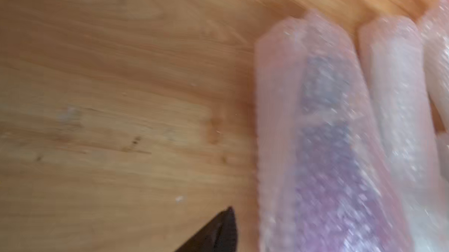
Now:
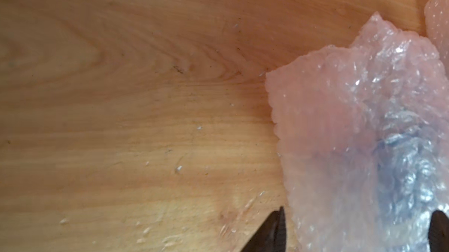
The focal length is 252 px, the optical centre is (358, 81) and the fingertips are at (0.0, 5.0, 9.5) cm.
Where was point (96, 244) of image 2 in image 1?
[138, 112]
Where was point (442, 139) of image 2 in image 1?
[341, 67]
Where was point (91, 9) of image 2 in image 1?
out of view
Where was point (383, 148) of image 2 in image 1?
[307, 65]
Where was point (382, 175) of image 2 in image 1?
[305, 76]
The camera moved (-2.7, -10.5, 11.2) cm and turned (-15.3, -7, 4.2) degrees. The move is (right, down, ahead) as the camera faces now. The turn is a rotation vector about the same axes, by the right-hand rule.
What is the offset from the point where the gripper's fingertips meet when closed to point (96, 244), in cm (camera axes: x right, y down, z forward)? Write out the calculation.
In image 1: (138, 112)
Lens distortion: small
With the camera's turn undone = (138, 112) rotated by (15.3, 7, -4.2) degrees = (188, 58)
Parallax in y = 58 - 244 = -186 px
Pixels from centre = 58 - 81 = -23 px
Depth = (focal length * move down - pixels from centre * move ahead) / parallax = (252 * (-10.5) - (-23) * 11.2) / (-186) = (-2646 - (-257.6)) / (-186) = -2388.4 / (-186) = 12.8 cm
Right of the camera ~ -13.4 cm
Down from the camera ~ 7.8 cm
Offset = (right, down, depth) - fingertips = (-13.4, 7.8, 12.8) - (0.0, 5.0, 9.5) = (-13.4, 2.8, 3.3) cm
Is that point where the fingertips would close? no
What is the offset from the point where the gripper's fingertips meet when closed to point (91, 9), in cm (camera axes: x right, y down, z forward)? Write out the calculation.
In image 1: out of view, so can't triangulate
Estimated depth ~ 14.4 cm
Right of the camera ~ -15.4 cm
Down from the camera ~ -3.8 cm
Offset = (right, down, depth) - fingertips = (-15.4, -3.8, 14.4) - (0.0, 5.0, 9.5) = (-15.4, -8.8, 4.9) cm
Is that point where the fingertips would close? no
